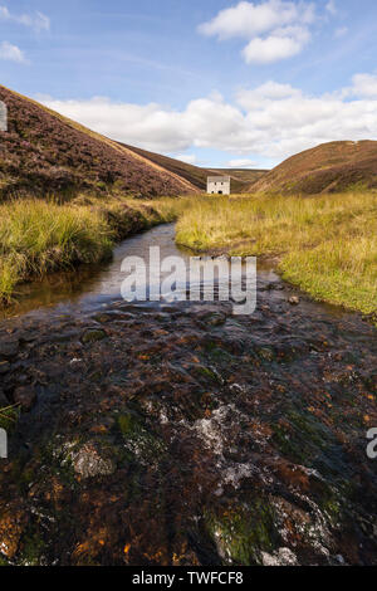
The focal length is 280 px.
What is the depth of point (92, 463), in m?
2.100
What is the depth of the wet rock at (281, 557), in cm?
160.9
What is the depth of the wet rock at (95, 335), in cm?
393.0
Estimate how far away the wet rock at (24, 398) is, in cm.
270.3
